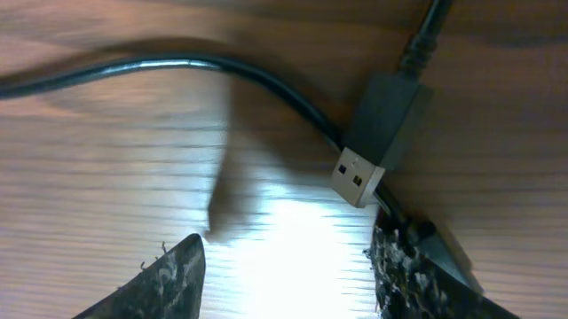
(1) How do the spot at pixel (367, 279) and the spot at pixel (370, 31) compare, which is closer to the camera?
Solution: The spot at pixel (370, 31).
(2) Which is closest to the camera between the spot at pixel (207, 31) and the spot at pixel (366, 276)?
Solution: The spot at pixel (207, 31).
(3) how far is the spot at pixel (366, 276) from the spot at pixel (207, 31) in real life
Solution: 93mm.
(4) How far from the camera would you say the spot at pixel (373, 67) is?
Solution: 75mm.
(5) How far into the scene is the spot at pixel (530, 306), counting from the camera?
Solution: 95mm.
